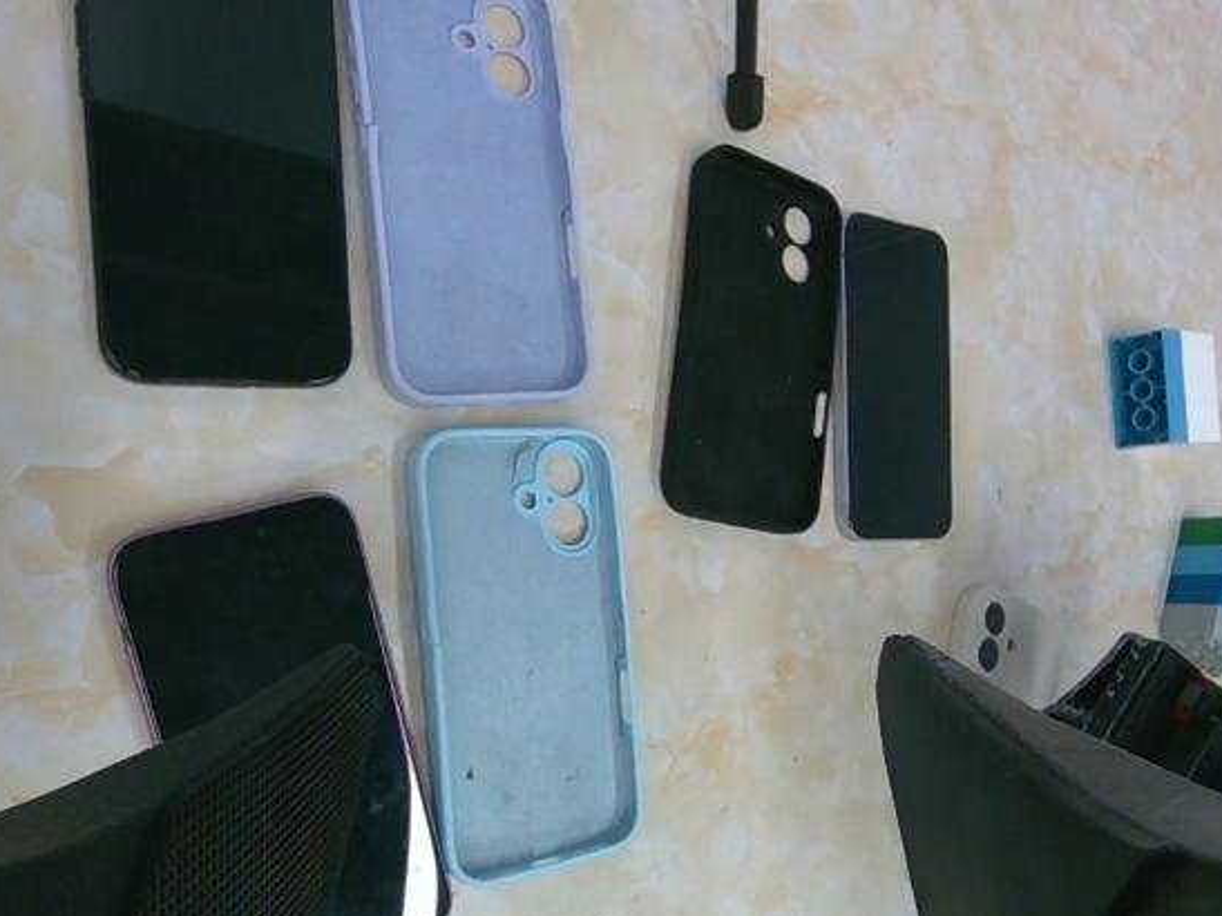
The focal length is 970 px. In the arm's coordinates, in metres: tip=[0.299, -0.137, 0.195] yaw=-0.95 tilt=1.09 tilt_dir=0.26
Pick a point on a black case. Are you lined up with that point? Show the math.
Black case: pixel (753, 358)
Spot straight below the gripper: (304, 650)
Error right in the picture ≈ 0.176 m
Error up in the picture ≈ 0.119 m
Picture right, in the arm's axes = (cos(yaw), sin(yaw)) = (cos(-0.95), sin(-0.95)) = (0.582, -0.813)
Picture up, in the arm's axes = (-sin(yaw), cos(yaw)) = (0.813, 0.582)
Move = error right × picture right + error up × picture up = 0.176 × (0.582, -0.813) + 0.119 × (0.813, 0.582) = (0.199, -0.074) m
Goal = tip + move = (0.299, -0.137) + (0.199, -0.074) = (0.498, -0.211) m
Distance to move = √(0.199² + (-0.074)²) = 0.212 m
Lined up (within 0.02 m)? 0.212 ≥ 0.02, so no
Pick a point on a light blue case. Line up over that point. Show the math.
Light blue case: pixel (523, 593)
Spot straight below the gripper: (304, 650)
Error right in the picture ≈ 0.074 m
Error up in the picture ≈ 0.019 m
Picture right, in the arm's axes = (cos(yaw), sin(yaw)) = (cos(-0.95), sin(-0.95)) = (0.582, -0.813)
Picture up, in the arm's axes = (-sin(yaw), cos(yaw)) = (0.813, 0.582)
Move = error right × picture right + error up × picture up = 0.074 × (0.582, -0.813) + 0.019 × (0.813, 0.582) = (0.059, -0.049) m
Goal = tip + move = (0.299, -0.137) + (0.059, -0.049) = (0.358, -0.186) m
Distance to move = √(0.059² + (-0.049)²) = 0.077 m
Lined up to begin with (within 0.02 m)? 0.077 ≥ 0.02, so no
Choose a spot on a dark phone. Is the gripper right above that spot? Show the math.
Dark phone: pixel (899, 418)
Spot straight below the gripper: (304, 650)
Error right in the picture ≈ 0.261 m
Error up in the picture ≈ 0.104 m
Picture right, in the arm's axes = (cos(yaw), sin(yaw)) = (cos(-0.95), sin(-0.95)) = (0.582, -0.813)
Picture up, in the arm's axes = (-sin(yaw), cos(yaw)) = (0.813, 0.582)
Move = error right × picture right + error up × picture up = 0.261 × (0.582, -0.813) + 0.104 × (0.813, 0.582) = (0.236, -0.152) m
Goal = tip + move = (0.299, -0.137) + (0.236, -0.152) = (0.535, -0.289) m
Distance to move = √(0.236² + (-0.152)²) = 0.281 m
Lined up (within 0.02 m)? 0.281 ≥ 0.02, so no
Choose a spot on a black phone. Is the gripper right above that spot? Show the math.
Black phone: pixel (206, 77)
Spot straight below the gripper: (304, 650)
Error right in the picture ≈ -0.039 m
Error up in the picture ≈ 0.168 m
Picture right, in the arm's axes = (cos(yaw), sin(yaw)) = (cos(-0.95), sin(-0.95)) = (0.582, -0.813)
Picture up, in the arm's axes = (-sin(yaw), cos(yaw)) = (0.813, 0.582)
Move = error right × picture right + error up × picture up = -0.039 × (0.582, -0.813) + 0.168 × (0.813, 0.582) = (0.114, 0.129) m
Goal = tip + move = (0.299, -0.137) + (0.114, 0.129) = (0.413, -0.008) m
Distance to move = √(0.114² + 0.129²) = 0.172 m
Lined up (within 0.02 m)? 0.172 ≥ 0.02, so no
